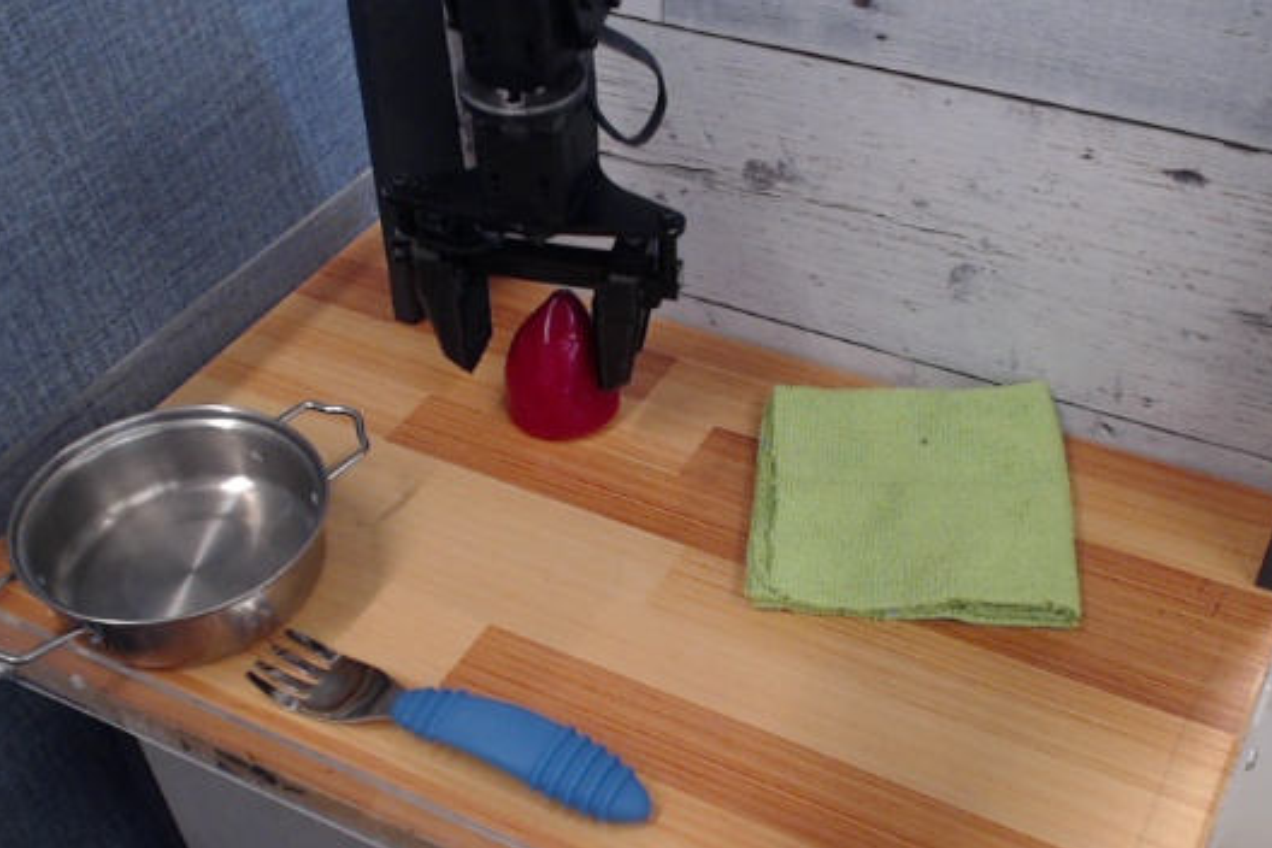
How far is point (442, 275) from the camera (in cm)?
49.3
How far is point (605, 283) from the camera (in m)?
0.48
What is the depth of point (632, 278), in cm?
47.9
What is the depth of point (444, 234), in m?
0.49
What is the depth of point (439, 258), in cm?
49.0
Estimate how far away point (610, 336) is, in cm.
49.6
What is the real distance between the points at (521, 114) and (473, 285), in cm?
9.4
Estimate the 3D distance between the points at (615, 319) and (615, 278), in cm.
1.6
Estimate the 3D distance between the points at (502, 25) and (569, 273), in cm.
9.0
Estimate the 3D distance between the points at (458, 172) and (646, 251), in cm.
7.1
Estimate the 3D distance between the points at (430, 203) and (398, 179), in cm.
1.9
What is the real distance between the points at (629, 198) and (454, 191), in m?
0.06
